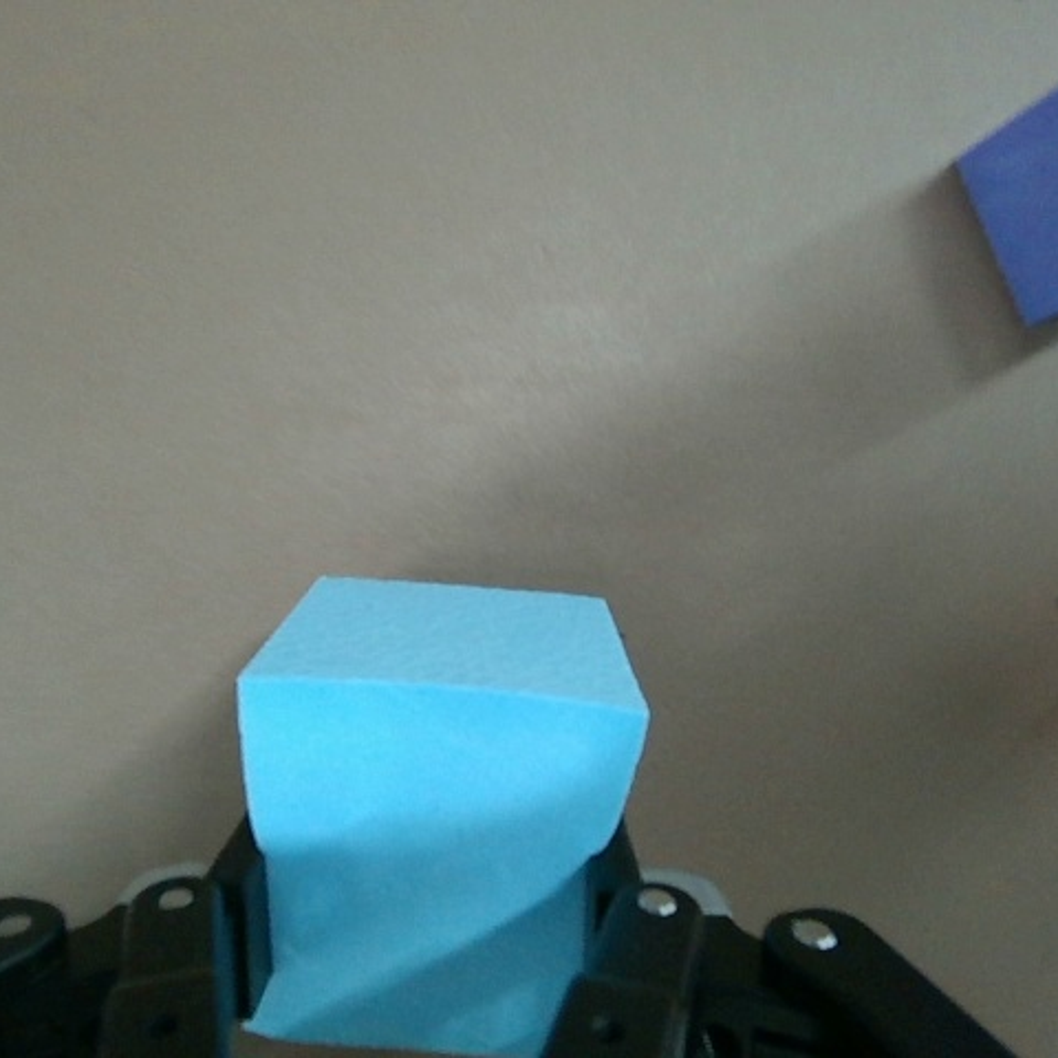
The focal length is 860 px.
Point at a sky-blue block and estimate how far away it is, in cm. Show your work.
Location: (444, 737)
Opposite edges: (250, 805), (613, 829)
Apparent size = √((613 - 250)² + (829 - 805)²) = 364 px
Actual size ≈ 5.4 cm
Distance from the camera = focal length · actual size / apparent size = 860 · 5.4 / 364 = 12.8 cm
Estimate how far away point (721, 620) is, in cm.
24.0
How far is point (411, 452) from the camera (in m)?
0.22
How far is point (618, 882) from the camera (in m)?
0.13
